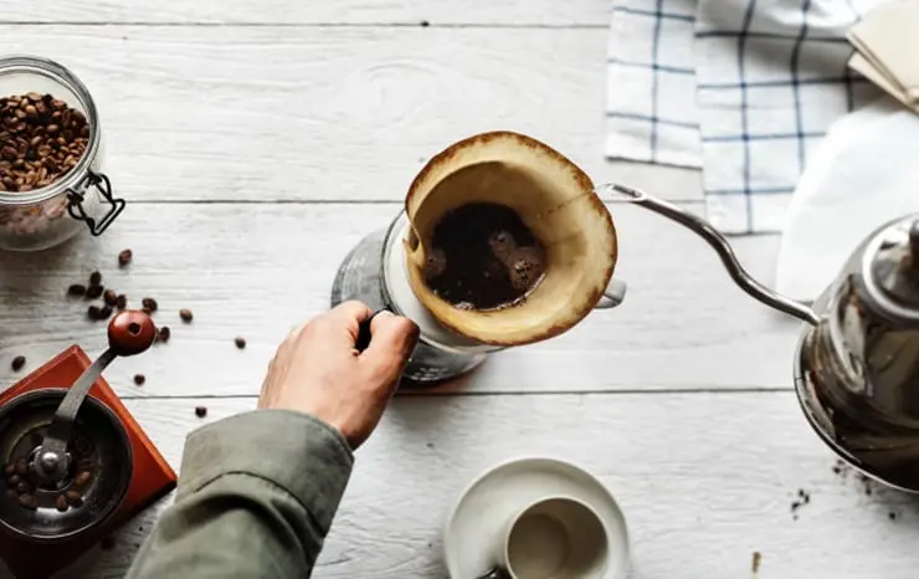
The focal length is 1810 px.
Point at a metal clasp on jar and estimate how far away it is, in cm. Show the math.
Pixel: (106, 195)
Endpoints: (83, 177), (104, 230)
Apparent size = sqrt((104 - 83)^2 + (230 - 177)^2) = 57 px
Real size: about 4.0 cm
Distance from the camera = focal length * real size / apparent size = 1810 * 4.0 / 57 = 127.0 cm
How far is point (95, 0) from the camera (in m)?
1.33
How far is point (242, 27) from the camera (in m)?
1.34
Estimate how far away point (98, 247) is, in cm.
131.1
